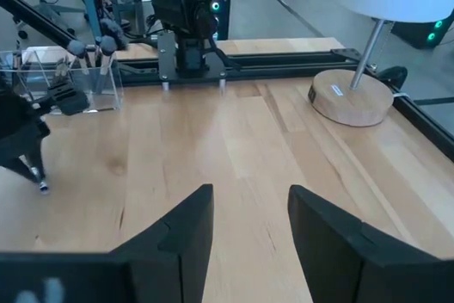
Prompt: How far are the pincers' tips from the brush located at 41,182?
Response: 13.2 in.

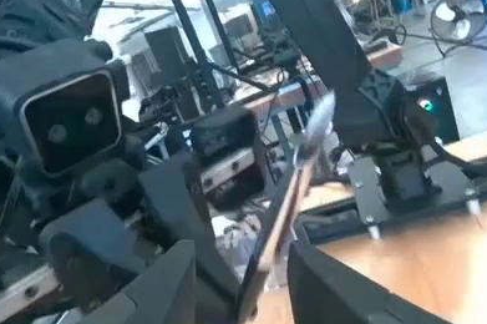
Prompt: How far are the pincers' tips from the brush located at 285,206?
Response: 1.8 in.

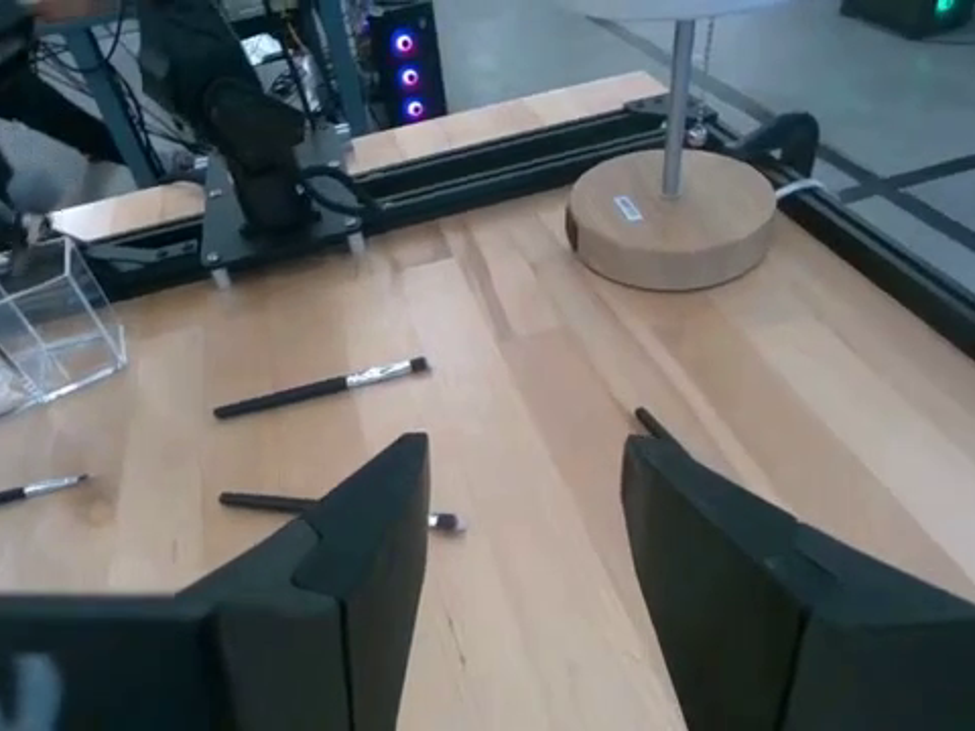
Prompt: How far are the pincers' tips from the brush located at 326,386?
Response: 12.4 in.

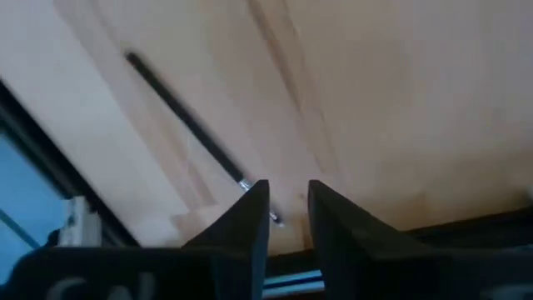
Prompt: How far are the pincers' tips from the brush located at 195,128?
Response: 3.9 in.

